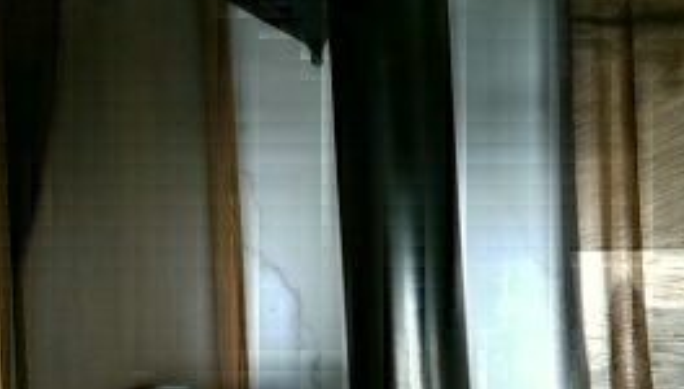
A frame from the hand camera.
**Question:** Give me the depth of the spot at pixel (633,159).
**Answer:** 19.5 centimetres

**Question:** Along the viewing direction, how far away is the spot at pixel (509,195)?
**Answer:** 20.9 centimetres

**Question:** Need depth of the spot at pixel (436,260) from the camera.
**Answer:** 13.3 centimetres

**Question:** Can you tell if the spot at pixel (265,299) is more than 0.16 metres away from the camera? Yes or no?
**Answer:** Yes

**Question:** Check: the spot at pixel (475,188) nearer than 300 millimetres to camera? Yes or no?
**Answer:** Yes

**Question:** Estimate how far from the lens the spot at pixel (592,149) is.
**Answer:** 19.7 centimetres

